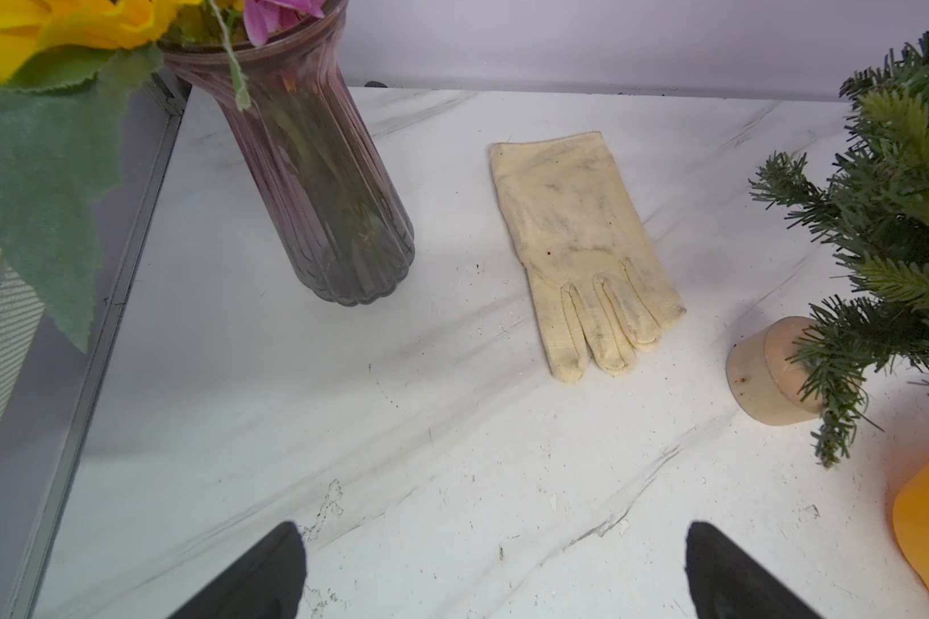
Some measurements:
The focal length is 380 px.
The camera sees the cream fabric glove at (605, 298) at a depth of 0.35 metres.
